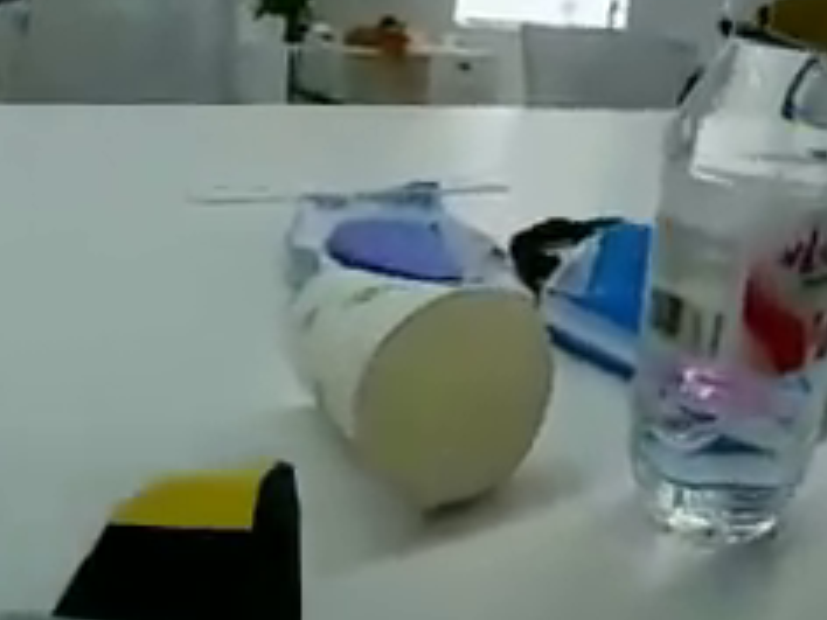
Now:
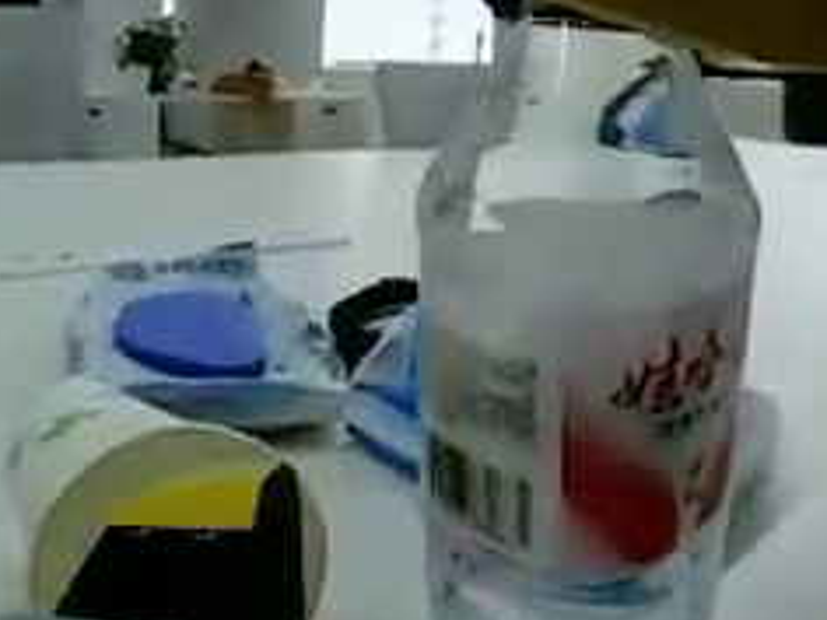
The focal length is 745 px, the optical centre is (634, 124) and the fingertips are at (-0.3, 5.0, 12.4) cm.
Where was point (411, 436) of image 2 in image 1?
[597, 326]
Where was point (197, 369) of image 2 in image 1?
[412, 276]
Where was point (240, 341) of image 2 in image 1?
[441, 258]
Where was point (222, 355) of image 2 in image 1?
[429, 267]
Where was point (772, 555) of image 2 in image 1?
out of view
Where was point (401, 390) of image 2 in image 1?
[584, 296]
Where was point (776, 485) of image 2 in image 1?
out of view
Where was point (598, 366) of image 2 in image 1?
[777, 240]
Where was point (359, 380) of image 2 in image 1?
[551, 288]
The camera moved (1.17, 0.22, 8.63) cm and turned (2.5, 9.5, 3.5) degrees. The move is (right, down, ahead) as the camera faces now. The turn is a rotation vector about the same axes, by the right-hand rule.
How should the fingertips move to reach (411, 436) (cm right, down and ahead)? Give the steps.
Same point in image 1: (597, 326)
Lens distortion: too large to triangulate
Estimated depth ≈ 23.6 cm
Right of the camera ≈ -7.8 cm
Down from the camera ≈ 10.9 cm
From the fingertips = (right, down, depth) − fingertips = (-7.8, 10.9, 23.6) − (-0.3, 5.0, 12.4) = (-7.5, 5.9, 11.2) cm
Is that point where the fingertips would close? no
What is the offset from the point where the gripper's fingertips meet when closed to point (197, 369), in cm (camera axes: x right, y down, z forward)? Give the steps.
Same point in image 1: (412, 276)
Lens distortion: too large to triangulate
Estimated depth ≈ 26.8 cm
Right of the camera ≈ -18.8 cm
Down from the camera ≈ 10.6 cm
From the fingertips = (right, down, depth) − fingertips = (-18.8, 10.6, 26.8) − (-0.3, 5.0, 12.4) = (-18.5, 5.6, 14.4) cm
Is that point where the fingertips would close? no
